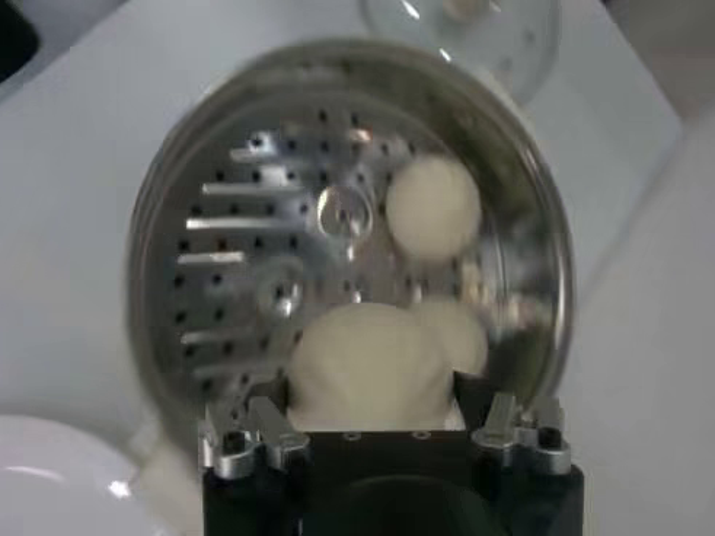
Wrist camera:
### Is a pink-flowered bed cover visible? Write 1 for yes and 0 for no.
0

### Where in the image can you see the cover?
(524, 37)

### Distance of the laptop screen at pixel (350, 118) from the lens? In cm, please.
not in view

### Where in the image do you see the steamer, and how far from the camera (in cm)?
(219, 248), 33.8 cm

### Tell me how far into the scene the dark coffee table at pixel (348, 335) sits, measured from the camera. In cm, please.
not in this picture

